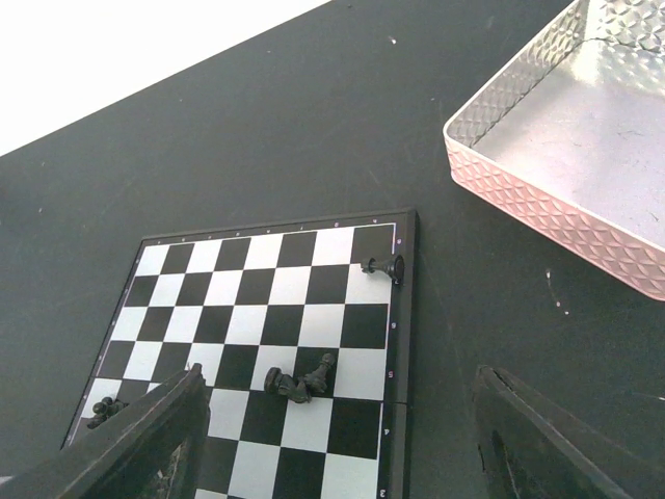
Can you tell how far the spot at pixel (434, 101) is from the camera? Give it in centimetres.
approximately 37.3cm
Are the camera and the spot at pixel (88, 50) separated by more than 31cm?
yes
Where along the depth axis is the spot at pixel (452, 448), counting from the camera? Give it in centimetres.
approximately 23.2cm
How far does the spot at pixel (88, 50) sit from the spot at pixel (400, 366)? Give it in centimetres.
approximately 65.5cm
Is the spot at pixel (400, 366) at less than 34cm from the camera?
yes
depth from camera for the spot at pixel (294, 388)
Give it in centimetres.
approximately 26.1cm
